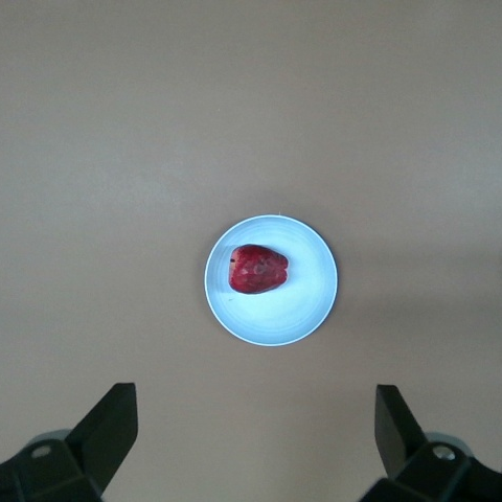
how far till the fingertips are even with the apple
Still 40.4 cm.
In the wrist cam, what up/down offset separates the end effector's pointing axis from the apple?
Shift 0.9 cm up to line up.
